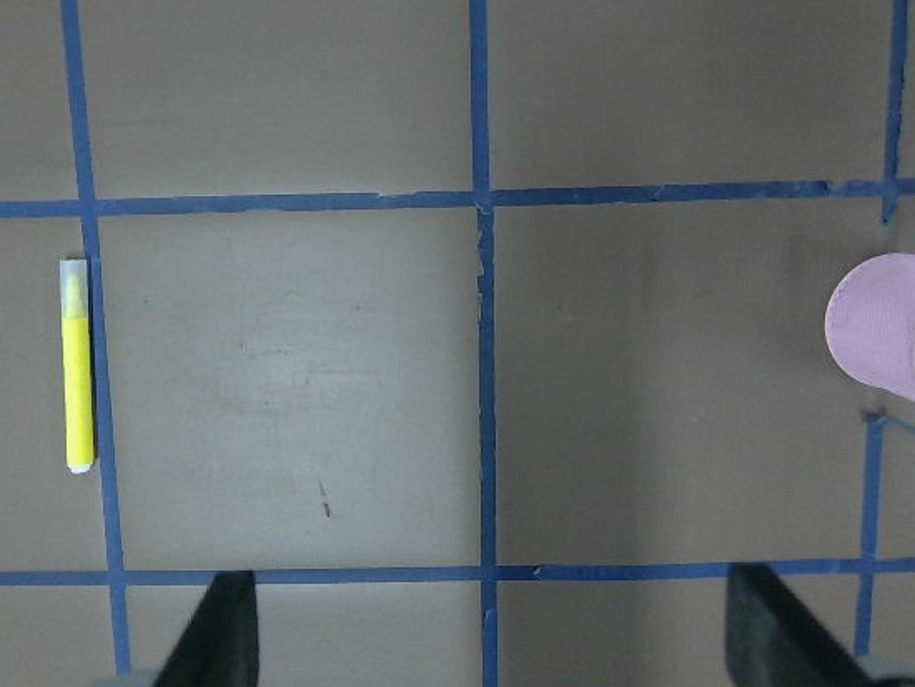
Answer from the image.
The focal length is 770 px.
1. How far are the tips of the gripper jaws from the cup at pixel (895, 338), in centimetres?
32.5 cm.
